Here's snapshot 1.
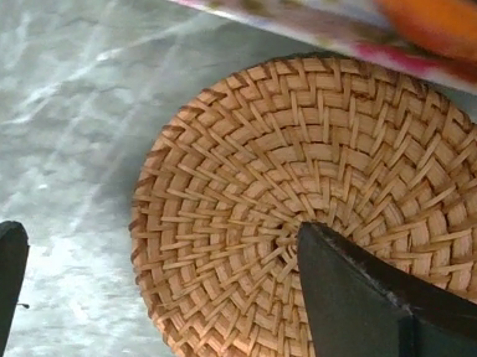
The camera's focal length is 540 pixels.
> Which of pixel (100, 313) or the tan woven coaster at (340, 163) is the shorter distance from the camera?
tan woven coaster at (340, 163)
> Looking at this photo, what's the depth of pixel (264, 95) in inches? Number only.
6.2
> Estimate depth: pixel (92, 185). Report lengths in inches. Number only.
6.8
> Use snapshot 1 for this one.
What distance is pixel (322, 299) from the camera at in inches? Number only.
4.9
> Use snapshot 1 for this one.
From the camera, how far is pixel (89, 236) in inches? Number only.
6.9
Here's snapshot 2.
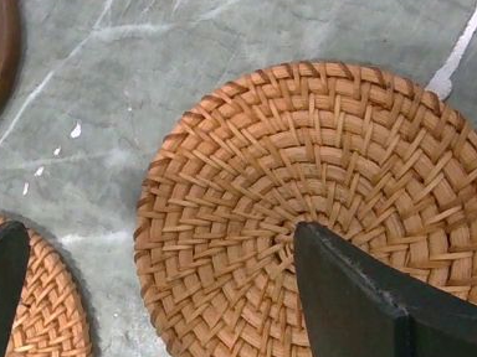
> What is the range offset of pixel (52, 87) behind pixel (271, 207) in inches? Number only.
1.1
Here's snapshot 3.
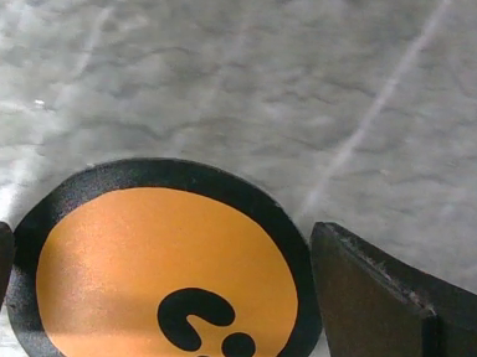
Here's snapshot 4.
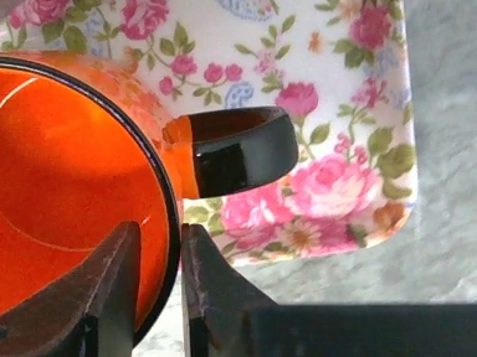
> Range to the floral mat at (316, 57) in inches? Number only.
8.1
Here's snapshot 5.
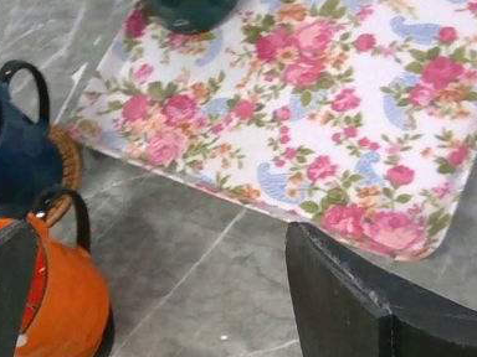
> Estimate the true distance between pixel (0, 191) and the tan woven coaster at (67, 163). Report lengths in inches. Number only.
2.8
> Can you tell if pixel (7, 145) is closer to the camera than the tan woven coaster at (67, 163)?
Yes.
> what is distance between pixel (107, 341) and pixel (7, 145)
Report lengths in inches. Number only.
6.0
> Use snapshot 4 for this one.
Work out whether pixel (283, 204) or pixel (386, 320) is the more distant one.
pixel (283, 204)
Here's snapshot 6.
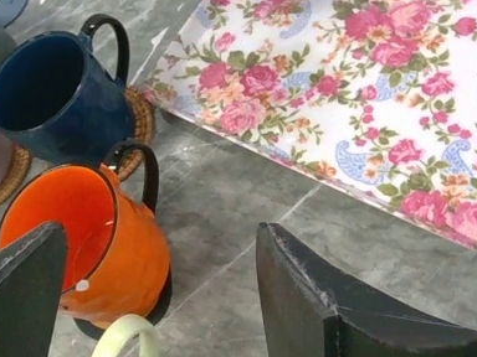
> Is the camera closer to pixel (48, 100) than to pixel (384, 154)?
No.
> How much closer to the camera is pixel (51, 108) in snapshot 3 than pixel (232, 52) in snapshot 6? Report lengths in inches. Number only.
11.8
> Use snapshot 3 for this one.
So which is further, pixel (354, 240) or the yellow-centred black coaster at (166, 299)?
yellow-centred black coaster at (166, 299)
